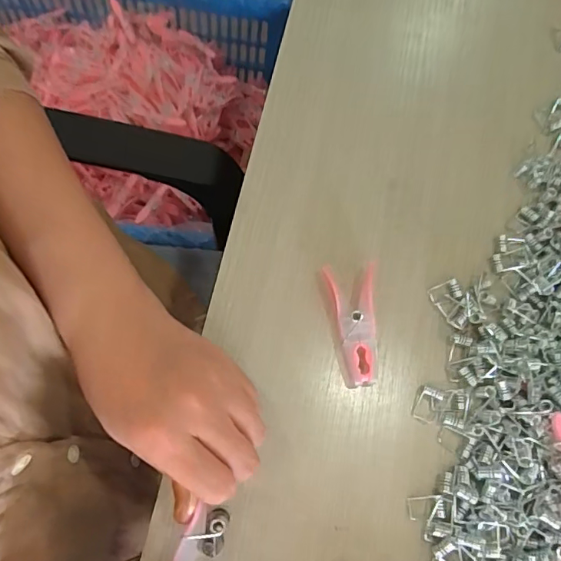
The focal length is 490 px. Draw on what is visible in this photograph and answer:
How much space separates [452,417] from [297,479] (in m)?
0.11

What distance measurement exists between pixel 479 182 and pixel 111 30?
71.6 cm

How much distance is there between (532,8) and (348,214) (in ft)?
0.88

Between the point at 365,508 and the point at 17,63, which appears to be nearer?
the point at 365,508

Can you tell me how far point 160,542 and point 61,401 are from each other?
0.330ft

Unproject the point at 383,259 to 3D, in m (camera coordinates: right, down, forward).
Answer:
(0.071, -0.011, 0.334)

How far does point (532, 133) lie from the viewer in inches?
15.53

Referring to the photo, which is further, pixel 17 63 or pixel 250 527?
pixel 17 63

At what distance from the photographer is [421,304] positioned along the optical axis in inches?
12.97

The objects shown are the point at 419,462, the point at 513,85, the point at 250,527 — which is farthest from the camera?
the point at 513,85

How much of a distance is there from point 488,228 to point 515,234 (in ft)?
0.07

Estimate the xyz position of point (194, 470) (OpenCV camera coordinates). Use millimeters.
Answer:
(-40, 90, 219)

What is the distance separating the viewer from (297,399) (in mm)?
296

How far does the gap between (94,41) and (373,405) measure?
79.3 centimetres

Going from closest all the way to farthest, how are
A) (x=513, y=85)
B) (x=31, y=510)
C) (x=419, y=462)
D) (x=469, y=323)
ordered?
(x=31, y=510)
(x=419, y=462)
(x=469, y=323)
(x=513, y=85)

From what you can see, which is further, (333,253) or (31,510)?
(333,253)

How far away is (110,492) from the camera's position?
32.0cm

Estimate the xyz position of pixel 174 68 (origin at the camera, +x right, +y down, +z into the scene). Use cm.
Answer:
(-16.2, -32.0, 80.5)

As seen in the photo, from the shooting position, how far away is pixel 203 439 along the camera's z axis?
22.6cm

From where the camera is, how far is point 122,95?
0.77 metres

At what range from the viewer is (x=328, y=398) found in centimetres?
29.7

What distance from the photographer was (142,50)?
0.81m

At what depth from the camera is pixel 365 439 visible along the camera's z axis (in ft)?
0.95
